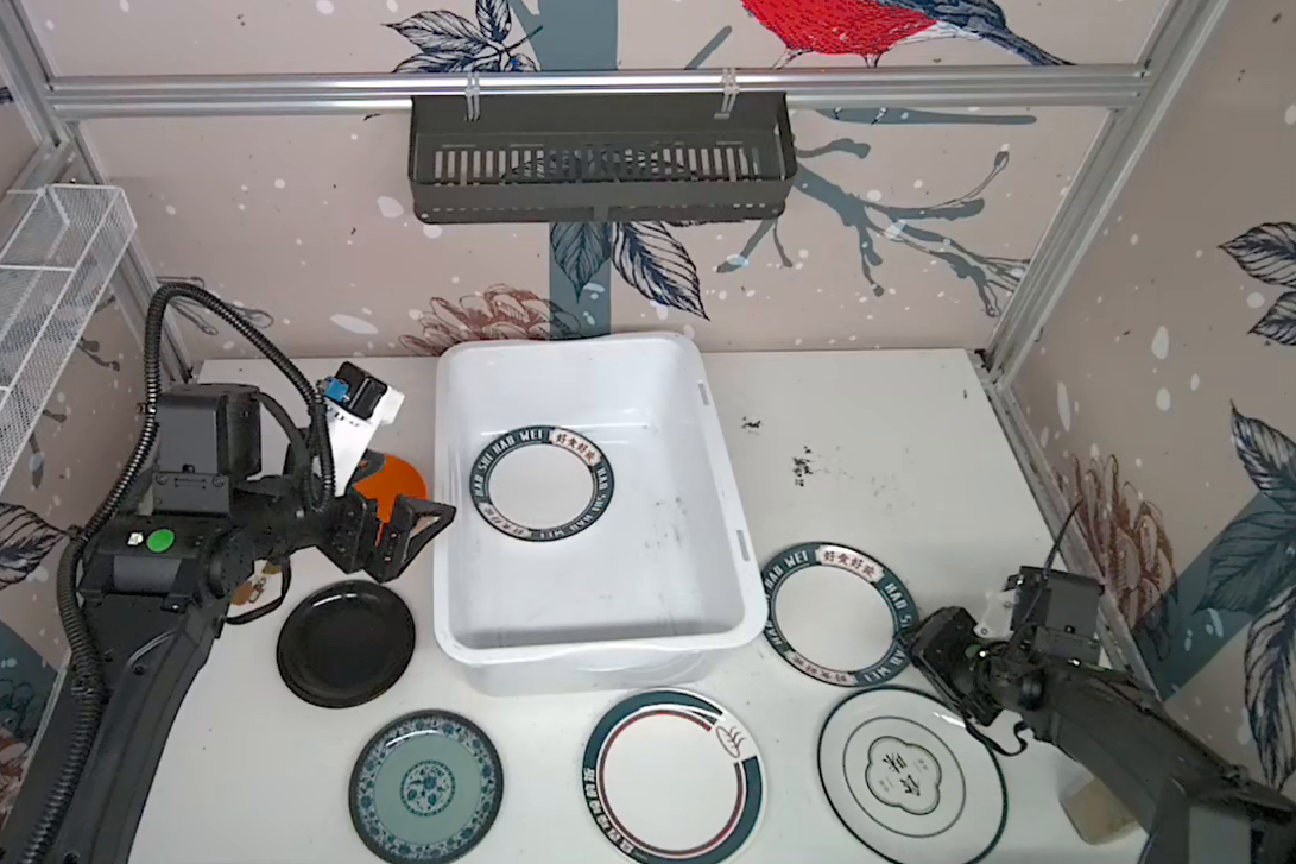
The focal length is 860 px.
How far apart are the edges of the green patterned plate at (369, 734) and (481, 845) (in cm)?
15.6
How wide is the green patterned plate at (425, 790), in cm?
14.6
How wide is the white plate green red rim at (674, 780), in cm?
18.6
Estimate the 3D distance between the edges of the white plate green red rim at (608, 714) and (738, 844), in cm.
16.9
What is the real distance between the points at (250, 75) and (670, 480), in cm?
67.0
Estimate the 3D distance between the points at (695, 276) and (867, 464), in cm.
33.9
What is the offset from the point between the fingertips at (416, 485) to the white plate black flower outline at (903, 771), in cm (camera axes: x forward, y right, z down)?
12.4, 46.8, 29.3
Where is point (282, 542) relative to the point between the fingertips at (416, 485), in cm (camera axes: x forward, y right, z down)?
-12.4, -7.7, 3.4
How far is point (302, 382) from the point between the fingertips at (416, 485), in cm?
15.7
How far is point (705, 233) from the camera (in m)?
1.135
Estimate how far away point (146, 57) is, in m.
0.941
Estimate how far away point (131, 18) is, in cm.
90.2
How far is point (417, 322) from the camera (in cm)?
123.8
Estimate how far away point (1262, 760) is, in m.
0.818
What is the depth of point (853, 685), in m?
0.908
